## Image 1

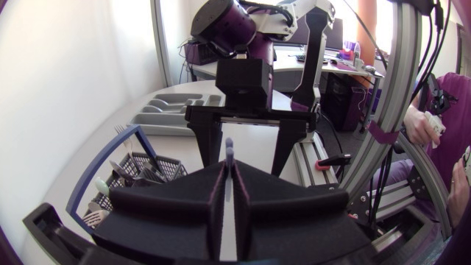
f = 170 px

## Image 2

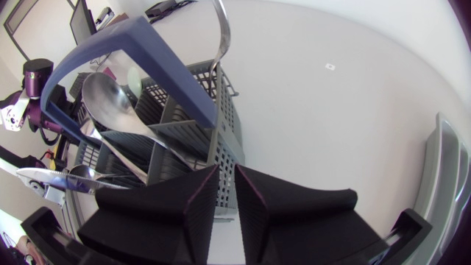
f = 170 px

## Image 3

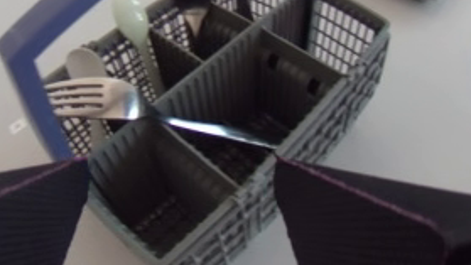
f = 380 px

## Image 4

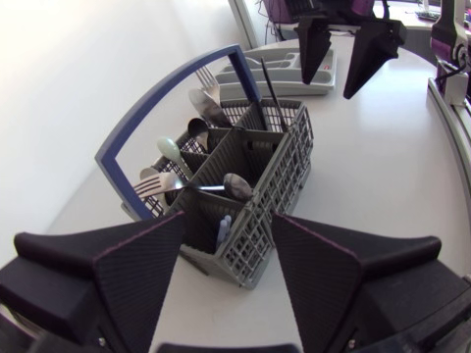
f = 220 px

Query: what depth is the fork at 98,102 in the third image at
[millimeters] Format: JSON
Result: {"estimate_mm": 190}
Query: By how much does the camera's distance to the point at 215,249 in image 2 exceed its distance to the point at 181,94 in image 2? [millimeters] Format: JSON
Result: {"estimate_mm": 62}
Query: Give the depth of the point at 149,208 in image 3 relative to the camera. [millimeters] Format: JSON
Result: {"estimate_mm": 281}
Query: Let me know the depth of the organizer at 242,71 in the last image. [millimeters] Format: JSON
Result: {"estimate_mm": 263}
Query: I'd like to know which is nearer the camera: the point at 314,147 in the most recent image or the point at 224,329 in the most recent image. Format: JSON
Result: {"estimate": "point at 224,329 in the most recent image"}
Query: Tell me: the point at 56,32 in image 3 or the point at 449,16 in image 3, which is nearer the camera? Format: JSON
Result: {"estimate": "point at 56,32 in image 3"}
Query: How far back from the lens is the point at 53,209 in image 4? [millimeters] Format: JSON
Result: {"estimate_mm": 493}
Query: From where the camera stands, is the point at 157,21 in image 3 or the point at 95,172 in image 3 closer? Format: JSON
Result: {"estimate": "point at 95,172 in image 3"}
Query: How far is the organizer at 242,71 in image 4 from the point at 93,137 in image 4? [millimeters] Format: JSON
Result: {"estimate_mm": 566}
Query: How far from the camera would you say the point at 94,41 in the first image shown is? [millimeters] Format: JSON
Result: {"estimate_mm": 590}
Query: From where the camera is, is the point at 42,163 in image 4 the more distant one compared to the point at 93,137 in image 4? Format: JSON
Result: {"estimate": false}
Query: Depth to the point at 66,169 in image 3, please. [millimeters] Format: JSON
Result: {"estimate_mm": 86}
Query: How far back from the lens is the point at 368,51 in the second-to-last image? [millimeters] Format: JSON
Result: {"estimate_mm": 239}
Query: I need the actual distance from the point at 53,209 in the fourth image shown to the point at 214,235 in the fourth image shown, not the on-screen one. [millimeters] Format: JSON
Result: {"estimate_mm": 561}
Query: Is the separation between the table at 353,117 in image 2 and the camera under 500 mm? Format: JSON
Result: {"estimate": true}
